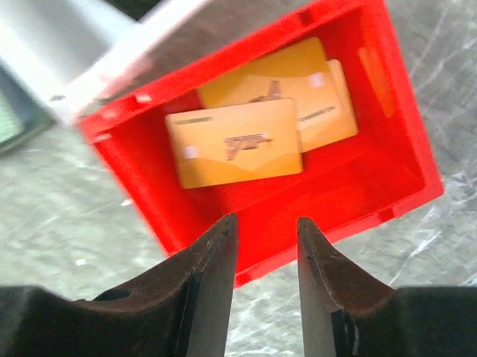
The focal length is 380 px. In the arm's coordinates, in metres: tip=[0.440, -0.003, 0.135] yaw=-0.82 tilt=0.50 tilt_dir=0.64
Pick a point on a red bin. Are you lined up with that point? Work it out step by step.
Red bin: at (403, 143)
Spot straight below the gripper: (262, 138)
Error right in the picture ≈ 0.079 m
Error up in the picture ≈ 0.011 m
Picture right, in the arm's axes = (cos(yaw), sin(yaw)) = (cos(-0.82), sin(-0.82)) = (0.682, -0.731)
Picture up, in the arm's axes = (-sin(yaw), cos(yaw)) = (0.731, 0.682)
Move = error right · picture right + error up · picture up = 0.079 · (0.682, -0.731) + 0.011 · (0.731, 0.682) = (0.062, -0.050) m
Goal = tip + move = (0.440, -0.003) + (0.062, -0.050) = (0.502, -0.053) m
Distance to move = √(0.062² + (-0.050)²) = 0.080 m
Lined up (within 0.02 m)? 0.080 ≥ 0.02, so no
